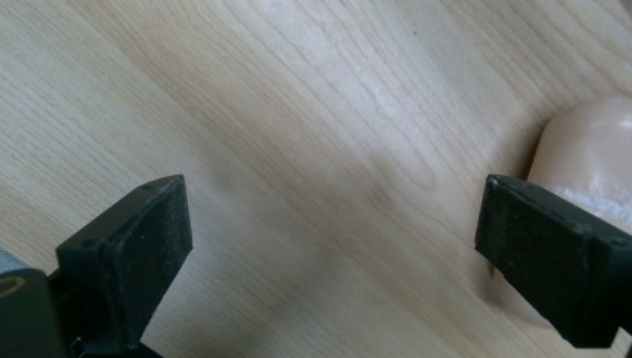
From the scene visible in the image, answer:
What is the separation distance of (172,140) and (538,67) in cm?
13.9

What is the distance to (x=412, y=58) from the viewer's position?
4.62 inches

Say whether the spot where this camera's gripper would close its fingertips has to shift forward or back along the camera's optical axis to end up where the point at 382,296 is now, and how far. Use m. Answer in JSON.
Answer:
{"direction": "forward", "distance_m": 0.021}

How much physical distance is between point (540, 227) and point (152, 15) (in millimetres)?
126

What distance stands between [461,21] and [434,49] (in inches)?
0.55

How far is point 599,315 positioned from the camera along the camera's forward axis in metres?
0.062

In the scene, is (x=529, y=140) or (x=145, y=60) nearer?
(x=145, y=60)

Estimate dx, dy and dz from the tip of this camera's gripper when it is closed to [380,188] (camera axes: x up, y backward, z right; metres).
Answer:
(0.003, -0.012, 0.016)

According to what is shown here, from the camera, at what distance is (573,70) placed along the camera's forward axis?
0.125 meters

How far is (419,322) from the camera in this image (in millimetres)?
137

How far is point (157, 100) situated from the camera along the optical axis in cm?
11.0

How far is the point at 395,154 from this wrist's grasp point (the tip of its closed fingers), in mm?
29

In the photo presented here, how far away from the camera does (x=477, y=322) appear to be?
0.141 metres

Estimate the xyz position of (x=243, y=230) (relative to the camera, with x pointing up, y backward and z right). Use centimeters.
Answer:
(-1.9, -12.1, -2.7)

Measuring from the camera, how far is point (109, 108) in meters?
0.109

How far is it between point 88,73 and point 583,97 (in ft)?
0.600

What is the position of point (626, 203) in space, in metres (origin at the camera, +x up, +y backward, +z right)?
(-0.009, -0.112, 0.108)

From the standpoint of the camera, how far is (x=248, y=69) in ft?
0.365

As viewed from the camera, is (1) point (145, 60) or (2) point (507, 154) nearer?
(1) point (145, 60)

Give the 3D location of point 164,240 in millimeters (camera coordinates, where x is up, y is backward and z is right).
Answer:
(-15, -78, -36)

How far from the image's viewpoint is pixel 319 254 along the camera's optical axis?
0.127m

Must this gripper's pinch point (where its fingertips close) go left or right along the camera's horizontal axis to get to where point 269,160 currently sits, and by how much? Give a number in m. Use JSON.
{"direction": "left", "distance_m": 0.026}

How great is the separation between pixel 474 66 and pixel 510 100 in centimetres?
2.0

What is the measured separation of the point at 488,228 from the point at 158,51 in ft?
0.380
